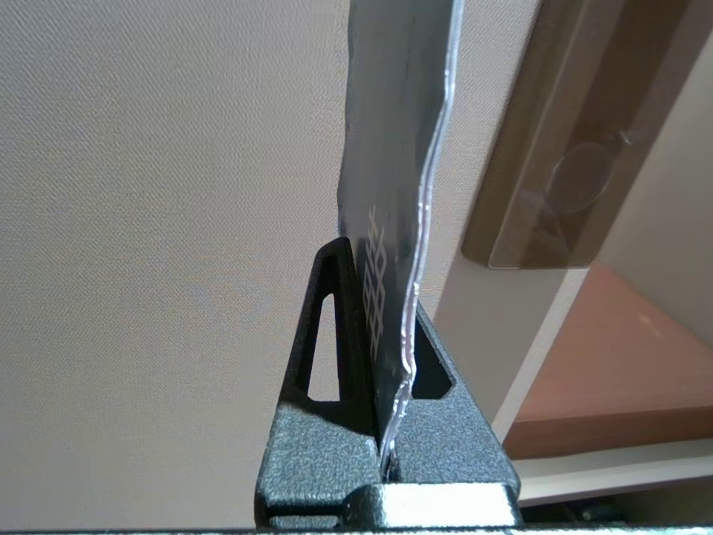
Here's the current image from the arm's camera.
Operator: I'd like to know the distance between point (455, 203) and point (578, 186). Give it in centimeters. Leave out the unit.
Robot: 5.9
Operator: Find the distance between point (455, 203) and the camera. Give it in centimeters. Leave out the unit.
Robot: 25.5
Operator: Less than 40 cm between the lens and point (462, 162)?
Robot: yes
